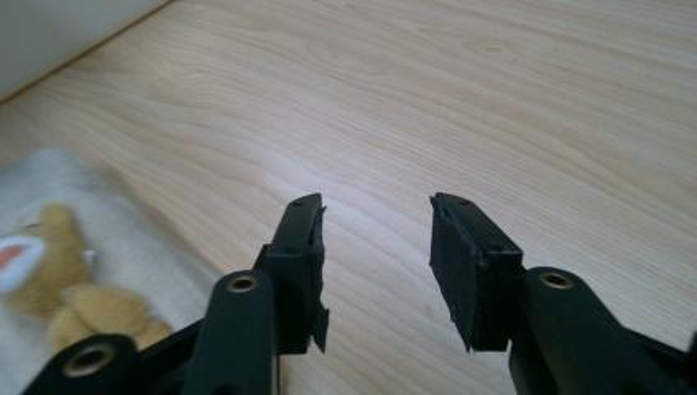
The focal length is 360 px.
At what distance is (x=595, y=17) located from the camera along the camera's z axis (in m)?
0.277

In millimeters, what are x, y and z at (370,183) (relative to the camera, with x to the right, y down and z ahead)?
(14, -8, 213)

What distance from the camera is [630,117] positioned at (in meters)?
0.223

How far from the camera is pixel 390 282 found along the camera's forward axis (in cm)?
17.9

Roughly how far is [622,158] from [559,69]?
81 millimetres

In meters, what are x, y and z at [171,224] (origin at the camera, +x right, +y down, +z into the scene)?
(-0.104, 0.016, 0.210)

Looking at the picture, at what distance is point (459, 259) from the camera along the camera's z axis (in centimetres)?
8.0

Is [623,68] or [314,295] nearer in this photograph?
[314,295]

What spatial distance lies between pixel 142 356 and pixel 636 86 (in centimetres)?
30.5

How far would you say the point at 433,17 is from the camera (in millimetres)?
299

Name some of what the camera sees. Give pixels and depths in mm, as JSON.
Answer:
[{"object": "glove", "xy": [163, 254], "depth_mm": 176}]

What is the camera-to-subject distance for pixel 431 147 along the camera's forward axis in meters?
0.224

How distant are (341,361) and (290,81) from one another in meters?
0.200

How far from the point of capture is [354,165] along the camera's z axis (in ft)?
0.726

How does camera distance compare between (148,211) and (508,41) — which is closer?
(148,211)

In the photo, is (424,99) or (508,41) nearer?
(424,99)

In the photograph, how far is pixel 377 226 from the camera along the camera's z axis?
0.197m

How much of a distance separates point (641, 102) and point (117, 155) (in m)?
0.351
